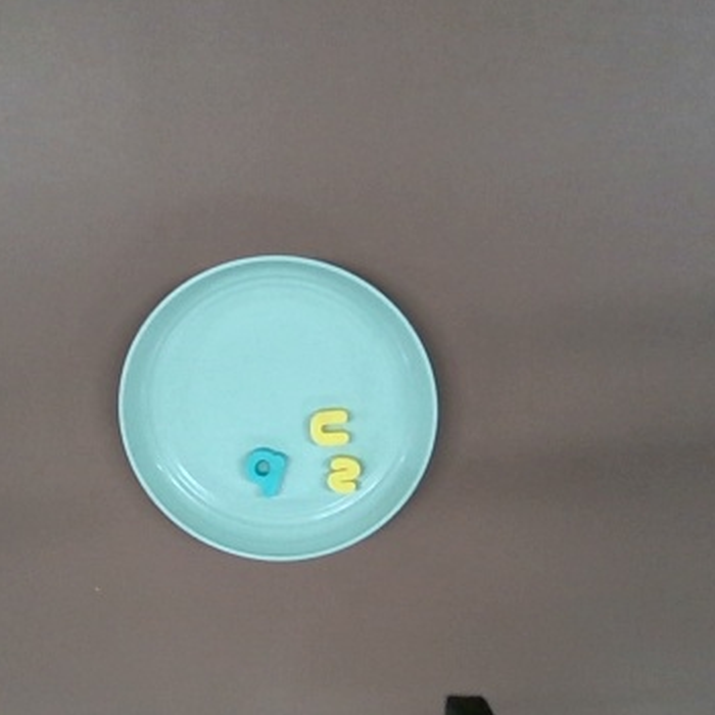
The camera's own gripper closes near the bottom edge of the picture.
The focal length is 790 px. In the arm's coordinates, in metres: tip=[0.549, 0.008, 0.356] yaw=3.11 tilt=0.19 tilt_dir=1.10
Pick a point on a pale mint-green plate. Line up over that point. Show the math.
Pale mint-green plate: at (211, 342)
Spot straight below the gripper: (296, 364)
Gap right in the image ≈ -0.053 m
Gap up in the image ≈ 0.014 m
Image right, in the arm's axes = (cos(yaw), sin(yaw)) = (cos(3.11), sin(3.11)) = (-1.000, 0.032)
Image up, in the arm's axes = (-sin(yaw), cos(yaw)) = (-0.032, -1.000)
Move = gap right × image right + gap up × image up = -0.053 × (-1.000, 0.032) + 0.014 × (-0.032, -1.000) = (0.053, -0.016) m
New position = tip + move = (0.549, 0.008) + (0.053, -0.016) = (0.602, -0.008) m
Length of the move = √(0.053² + (-0.016)²) = 0.055 m
Lined up to begin with (within 0.02 m)? 0.055 ≥ 0.02, so no
